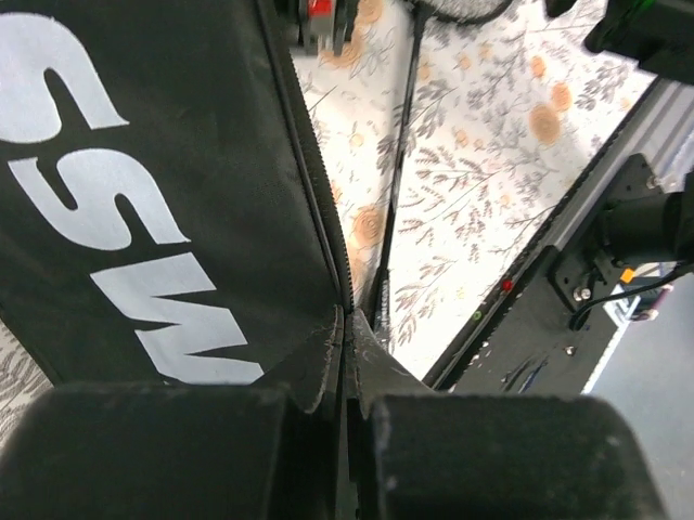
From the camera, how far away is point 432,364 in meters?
0.328

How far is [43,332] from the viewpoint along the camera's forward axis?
212mm

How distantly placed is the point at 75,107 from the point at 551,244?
38.2cm

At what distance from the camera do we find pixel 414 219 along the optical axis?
32.9 cm

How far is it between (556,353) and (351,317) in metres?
0.320

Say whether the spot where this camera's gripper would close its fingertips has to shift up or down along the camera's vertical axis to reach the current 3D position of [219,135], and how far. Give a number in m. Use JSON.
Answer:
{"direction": "up", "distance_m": 0.062}

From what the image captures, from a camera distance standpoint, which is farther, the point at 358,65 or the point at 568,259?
the point at 568,259

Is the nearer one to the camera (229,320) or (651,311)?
(229,320)

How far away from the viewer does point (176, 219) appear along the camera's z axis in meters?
0.158

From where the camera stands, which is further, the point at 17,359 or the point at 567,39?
the point at 567,39

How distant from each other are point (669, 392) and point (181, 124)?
1.803ft

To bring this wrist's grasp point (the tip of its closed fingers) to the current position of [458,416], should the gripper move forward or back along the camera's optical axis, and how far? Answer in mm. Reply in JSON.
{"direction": "back", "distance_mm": 117}

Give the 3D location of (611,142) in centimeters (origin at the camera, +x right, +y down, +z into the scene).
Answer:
(27.8, -12.9, 44.4)

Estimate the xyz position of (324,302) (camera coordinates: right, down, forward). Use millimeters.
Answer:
(-9, 14, 156)

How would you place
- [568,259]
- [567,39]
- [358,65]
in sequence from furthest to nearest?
[567,39] → [568,259] → [358,65]

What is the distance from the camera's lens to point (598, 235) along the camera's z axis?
406mm

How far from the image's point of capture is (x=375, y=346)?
10.6 cm

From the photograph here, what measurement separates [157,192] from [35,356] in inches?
5.39

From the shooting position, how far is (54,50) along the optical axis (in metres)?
0.131

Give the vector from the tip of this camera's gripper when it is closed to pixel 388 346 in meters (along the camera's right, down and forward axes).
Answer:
(0.029, 0.037, 0.138)

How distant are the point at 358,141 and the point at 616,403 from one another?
0.363m

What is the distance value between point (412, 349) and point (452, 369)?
4.3cm

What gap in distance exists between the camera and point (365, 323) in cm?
12.7

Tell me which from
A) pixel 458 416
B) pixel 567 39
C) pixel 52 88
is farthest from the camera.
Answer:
pixel 567 39

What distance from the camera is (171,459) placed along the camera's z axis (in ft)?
0.098

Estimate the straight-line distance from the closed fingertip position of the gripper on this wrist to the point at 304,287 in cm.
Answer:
2.0

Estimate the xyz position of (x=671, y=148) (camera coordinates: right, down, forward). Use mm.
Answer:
(379, -135, 490)
